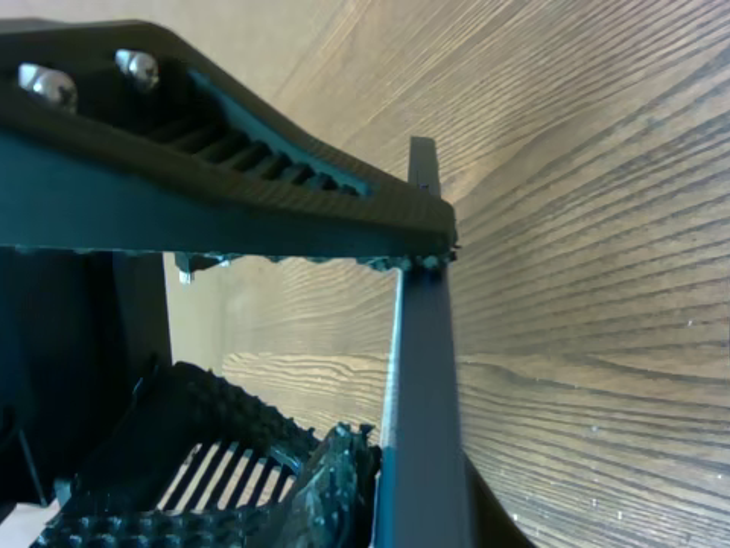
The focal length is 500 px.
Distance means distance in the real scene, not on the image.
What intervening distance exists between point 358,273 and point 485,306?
0.172 metres

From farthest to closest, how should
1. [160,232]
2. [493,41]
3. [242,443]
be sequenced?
[493,41], [242,443], [160,232]

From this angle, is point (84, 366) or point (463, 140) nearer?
point (84, 366)

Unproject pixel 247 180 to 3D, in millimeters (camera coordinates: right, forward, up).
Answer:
(-17, 72, 13)

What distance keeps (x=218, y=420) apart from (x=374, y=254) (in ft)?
0.296

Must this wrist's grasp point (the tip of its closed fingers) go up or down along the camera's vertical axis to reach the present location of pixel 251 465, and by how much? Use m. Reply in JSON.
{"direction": "down", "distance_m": 0.018}

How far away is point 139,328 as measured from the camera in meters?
0.138

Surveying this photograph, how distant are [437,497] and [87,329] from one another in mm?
104

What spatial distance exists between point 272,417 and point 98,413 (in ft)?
0.149

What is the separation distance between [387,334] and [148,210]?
32.9cm

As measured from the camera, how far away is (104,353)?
133 millimetres

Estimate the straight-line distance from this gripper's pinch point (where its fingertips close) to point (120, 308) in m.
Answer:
0.080

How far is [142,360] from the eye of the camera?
143 mm

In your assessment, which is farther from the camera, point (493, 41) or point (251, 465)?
point (493, 41)

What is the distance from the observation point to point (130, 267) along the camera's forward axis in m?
0.129

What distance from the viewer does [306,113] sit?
60.8cm

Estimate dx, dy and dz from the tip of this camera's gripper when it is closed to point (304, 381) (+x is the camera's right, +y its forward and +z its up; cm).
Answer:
(-6.9, 43.6, -7.9)

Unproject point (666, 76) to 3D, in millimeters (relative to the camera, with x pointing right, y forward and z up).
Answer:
(130, 202, 85)

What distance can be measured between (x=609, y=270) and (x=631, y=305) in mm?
20

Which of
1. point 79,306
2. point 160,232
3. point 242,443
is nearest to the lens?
point 160,232

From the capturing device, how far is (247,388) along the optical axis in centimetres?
72.0

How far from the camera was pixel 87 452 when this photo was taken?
0.434 ft

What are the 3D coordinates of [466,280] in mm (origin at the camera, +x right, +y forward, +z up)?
(64, 309, -4)

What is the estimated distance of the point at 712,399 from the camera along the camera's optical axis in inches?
6.92

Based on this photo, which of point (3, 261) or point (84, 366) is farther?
point (84, 366)

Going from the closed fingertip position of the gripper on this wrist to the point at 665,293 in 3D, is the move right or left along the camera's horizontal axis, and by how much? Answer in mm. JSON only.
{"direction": "right", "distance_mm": 118}

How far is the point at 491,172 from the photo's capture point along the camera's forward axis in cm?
29.6
